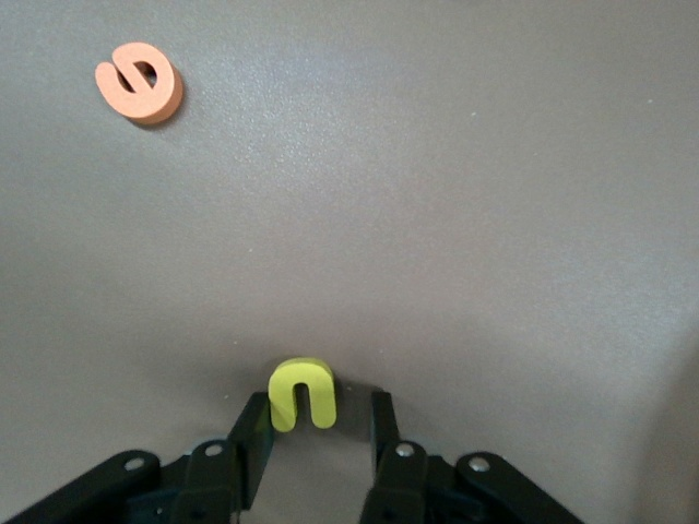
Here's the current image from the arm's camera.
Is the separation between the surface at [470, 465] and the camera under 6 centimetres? No.
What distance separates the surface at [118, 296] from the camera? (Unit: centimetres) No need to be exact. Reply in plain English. In this image, the depth of the surface at [118, 296] is roughly 15 centimetres.
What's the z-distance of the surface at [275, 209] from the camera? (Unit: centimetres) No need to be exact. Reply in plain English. The distance from the camera to the surface at [275, 209] is 15 centimetres.
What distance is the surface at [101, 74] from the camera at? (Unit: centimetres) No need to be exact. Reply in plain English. The surface at [101, 74] sits 14 centimetres from the camera.
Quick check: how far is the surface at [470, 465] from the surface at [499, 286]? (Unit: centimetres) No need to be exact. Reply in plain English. The surface at [470, 465] and the surface at [499, 286] sit about 7 centimetres from each other.
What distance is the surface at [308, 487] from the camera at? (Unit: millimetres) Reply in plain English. Looking through the camera, the surface at [308, 487] is about 158 millimetres away.
